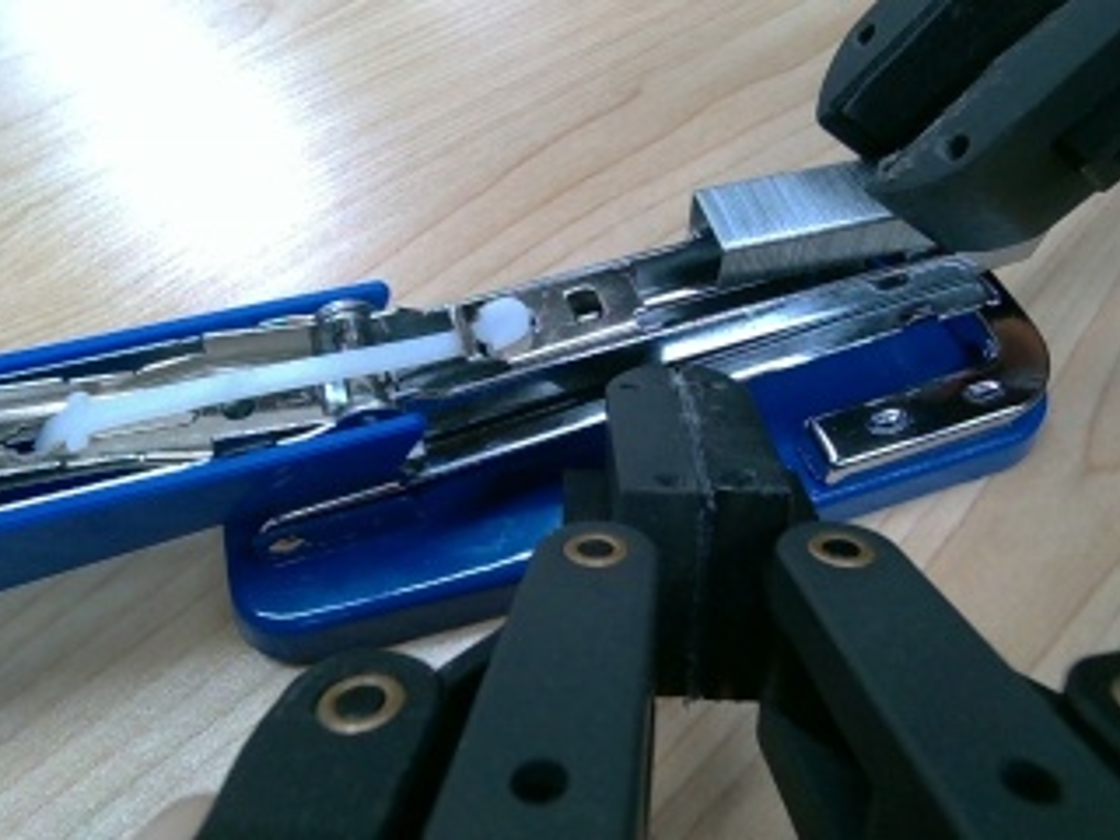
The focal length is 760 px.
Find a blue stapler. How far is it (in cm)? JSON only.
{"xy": [376, 477], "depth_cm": 9.8}
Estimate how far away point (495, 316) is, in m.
0.100
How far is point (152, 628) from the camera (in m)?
0.108
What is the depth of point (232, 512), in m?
0.093
